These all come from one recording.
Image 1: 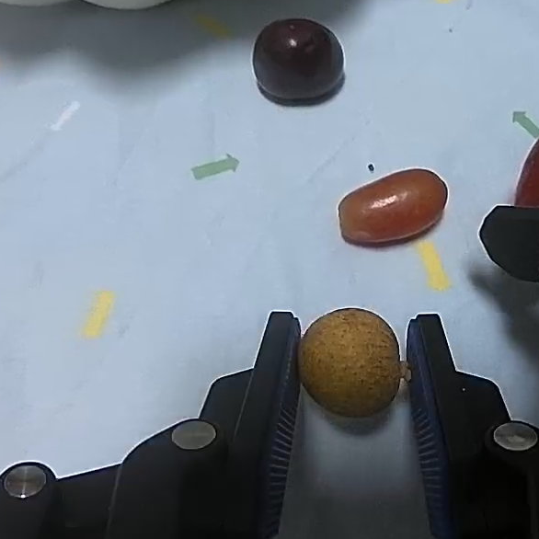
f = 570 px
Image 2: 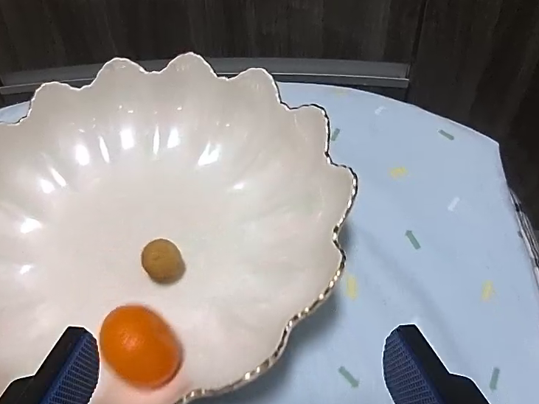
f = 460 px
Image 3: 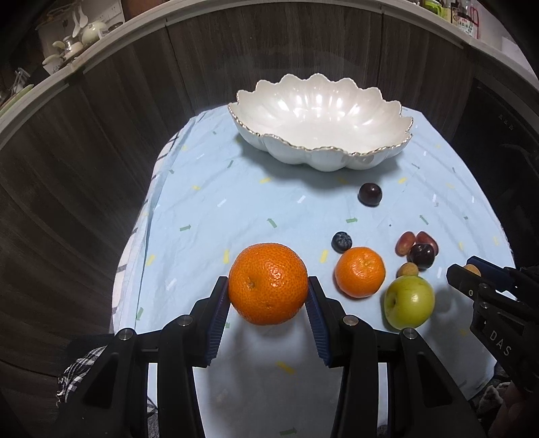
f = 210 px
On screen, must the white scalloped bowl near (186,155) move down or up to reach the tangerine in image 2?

Down.

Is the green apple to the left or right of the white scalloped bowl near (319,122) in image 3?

Right.

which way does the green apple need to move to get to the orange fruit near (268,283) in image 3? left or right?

Left.

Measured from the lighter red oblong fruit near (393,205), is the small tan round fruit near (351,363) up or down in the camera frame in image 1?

Down.

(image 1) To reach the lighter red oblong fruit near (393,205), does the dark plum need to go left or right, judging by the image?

Right.

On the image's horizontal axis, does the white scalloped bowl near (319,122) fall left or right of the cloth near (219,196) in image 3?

Right.

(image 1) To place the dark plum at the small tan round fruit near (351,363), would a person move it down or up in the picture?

Down.

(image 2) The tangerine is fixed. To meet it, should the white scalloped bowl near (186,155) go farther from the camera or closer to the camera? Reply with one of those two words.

Closer.

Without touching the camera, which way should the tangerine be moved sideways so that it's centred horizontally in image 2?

Right.

